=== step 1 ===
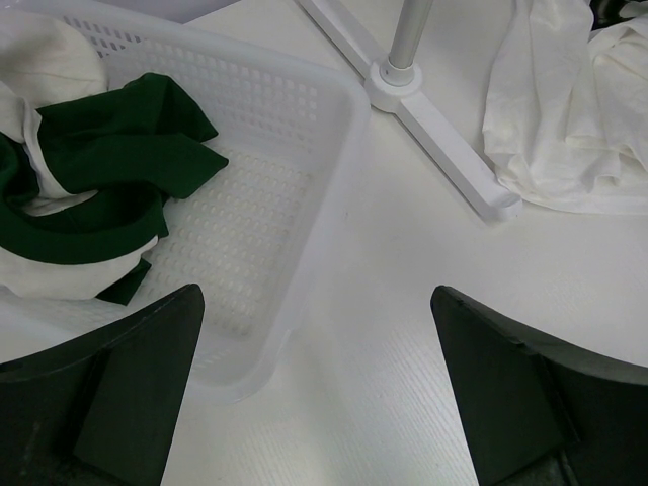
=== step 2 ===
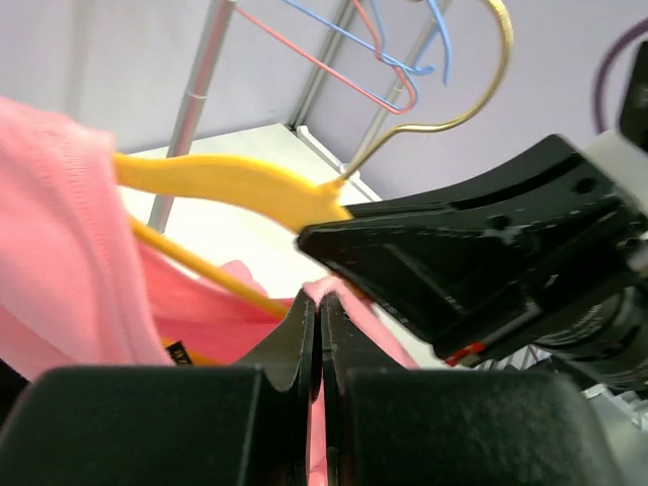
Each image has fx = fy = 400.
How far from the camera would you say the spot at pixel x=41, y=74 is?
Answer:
497 mm
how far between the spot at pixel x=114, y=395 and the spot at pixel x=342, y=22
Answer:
1011 mm
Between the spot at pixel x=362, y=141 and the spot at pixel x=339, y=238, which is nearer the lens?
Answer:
the spot at pixel x=339, y=238
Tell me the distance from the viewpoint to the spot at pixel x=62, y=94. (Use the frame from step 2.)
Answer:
537 mm
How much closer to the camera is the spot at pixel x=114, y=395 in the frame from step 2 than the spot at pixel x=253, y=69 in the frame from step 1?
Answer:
298 mm
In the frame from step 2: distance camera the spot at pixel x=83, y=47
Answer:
514 mm
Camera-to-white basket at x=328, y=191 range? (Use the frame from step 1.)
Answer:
284 mm
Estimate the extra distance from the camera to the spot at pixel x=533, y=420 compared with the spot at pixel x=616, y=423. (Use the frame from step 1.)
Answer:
23 mm
